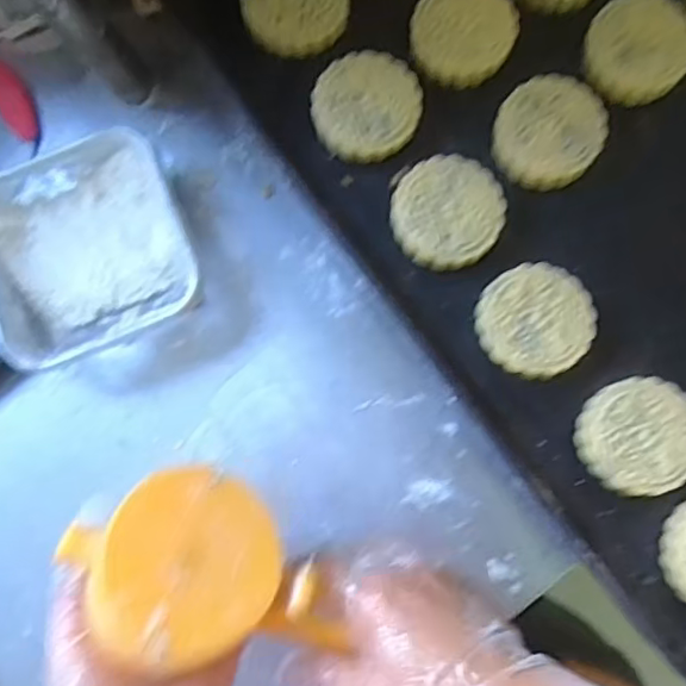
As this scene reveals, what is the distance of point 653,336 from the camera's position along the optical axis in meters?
0.46

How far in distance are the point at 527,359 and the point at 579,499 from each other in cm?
9.6

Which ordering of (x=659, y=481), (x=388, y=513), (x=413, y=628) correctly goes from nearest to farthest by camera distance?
(x=413, y=628) < (x=659, y=481) < (x=388, y=513)

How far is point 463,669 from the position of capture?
0.35m

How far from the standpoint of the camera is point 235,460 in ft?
1.83

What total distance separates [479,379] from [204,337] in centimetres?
23.7

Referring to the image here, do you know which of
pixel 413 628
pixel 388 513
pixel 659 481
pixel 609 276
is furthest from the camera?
pixel 388 513

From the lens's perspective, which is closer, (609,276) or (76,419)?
(609,276)

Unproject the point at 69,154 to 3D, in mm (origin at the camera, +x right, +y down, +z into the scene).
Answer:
(-218, -151, 568)

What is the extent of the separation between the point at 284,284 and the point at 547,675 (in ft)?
1.12

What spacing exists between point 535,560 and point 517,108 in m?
0.33

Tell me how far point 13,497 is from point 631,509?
1.521ft

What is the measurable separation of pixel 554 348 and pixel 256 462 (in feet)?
0.83

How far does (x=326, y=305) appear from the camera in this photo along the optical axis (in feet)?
1.87

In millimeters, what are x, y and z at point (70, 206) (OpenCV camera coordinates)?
(-221, -111, 580)

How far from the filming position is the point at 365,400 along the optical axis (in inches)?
22.14

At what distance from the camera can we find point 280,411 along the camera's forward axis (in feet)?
1.85

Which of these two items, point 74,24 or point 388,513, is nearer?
point 74,24

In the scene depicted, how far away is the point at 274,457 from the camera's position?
21.93 inches

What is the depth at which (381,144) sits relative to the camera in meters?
0.46

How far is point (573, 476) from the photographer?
0.44 m

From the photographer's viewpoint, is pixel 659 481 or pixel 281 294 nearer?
pixel 659 481

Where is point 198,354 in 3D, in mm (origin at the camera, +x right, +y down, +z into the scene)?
(-117, 9, 577)
